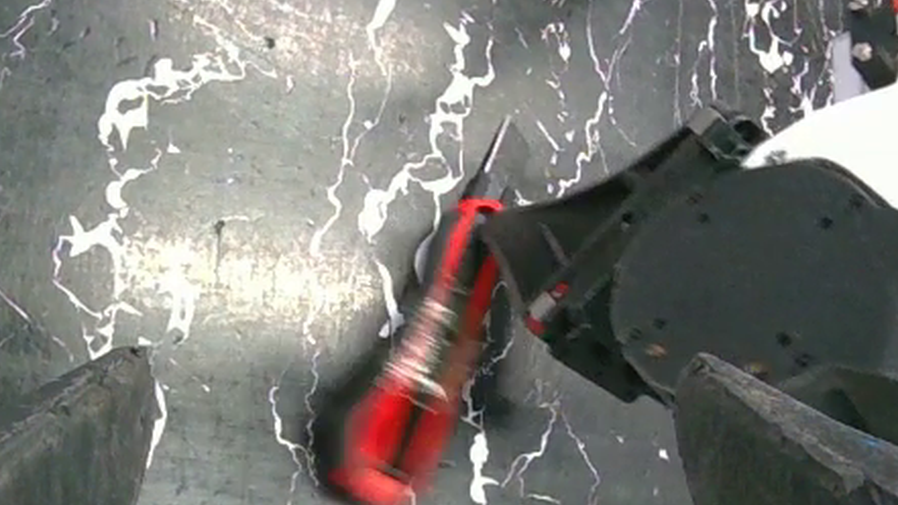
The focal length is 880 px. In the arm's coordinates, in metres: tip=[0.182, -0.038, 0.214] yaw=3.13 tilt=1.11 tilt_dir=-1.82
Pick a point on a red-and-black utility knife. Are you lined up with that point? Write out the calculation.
Red-and-black utility knife: pixel (385, 424)
Going straight down, the gripper lands at: (192, 398)
Gap right in the image ≈ 0.065 m
Gap up in the image ≈ -0.009 m
Image right, in the arm's axes = (cos(yaw), sin(yaw)) = (cos(3.13), sin(3.13)) = (-1.000, 0.012)
Image up, in the arm's axes = (-sin(yaw), cos(yaw)) = (-0.012, -1.000)
Move = gap right * image right + gap up * image up = 0.065 * (-1.000, 0.012) + (-0.009) * (-0.012, -1.000) = (-0.065, 0.010) m
Goal = tip + move = (0.182, -0.038) + (-0.065, 0.010) = (0.117, -0.028) m
Length of the move = sqrt((-0.065)^2 + 0.010^2) = 0.066 m
Lined up (within 0.02 m)? 0.066 >= 0.02, so no
